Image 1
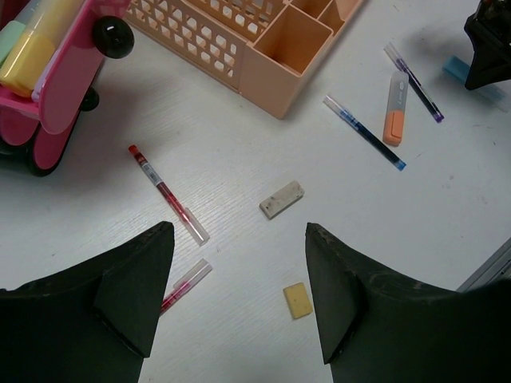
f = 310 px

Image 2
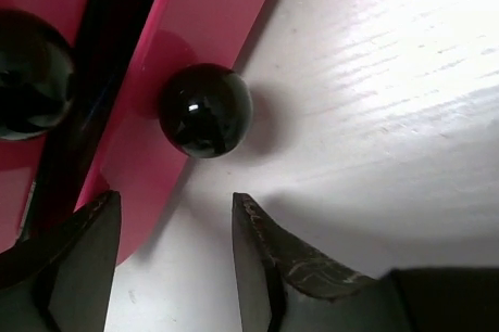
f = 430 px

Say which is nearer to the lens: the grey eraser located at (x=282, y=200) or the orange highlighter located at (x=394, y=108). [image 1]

I'd say the grey eraser.

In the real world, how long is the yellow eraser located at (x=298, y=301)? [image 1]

3.4 cm or so.

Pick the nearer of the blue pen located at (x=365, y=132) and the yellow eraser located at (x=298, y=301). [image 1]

Looks like the yellow eraser.

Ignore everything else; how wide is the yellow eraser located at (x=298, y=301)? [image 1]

Around 2.3 cm across.

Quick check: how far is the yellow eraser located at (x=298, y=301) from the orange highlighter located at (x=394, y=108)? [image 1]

Looks like 29.4 cm.

